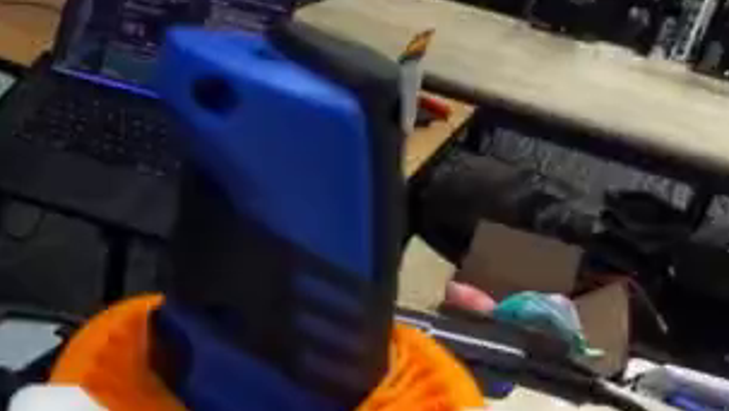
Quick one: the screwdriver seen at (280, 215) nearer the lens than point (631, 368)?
Yep

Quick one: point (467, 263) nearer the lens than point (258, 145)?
Nope

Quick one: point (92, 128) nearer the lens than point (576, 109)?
Yep

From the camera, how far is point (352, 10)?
251.7 centimetres

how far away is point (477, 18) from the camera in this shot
280.3 centimetres

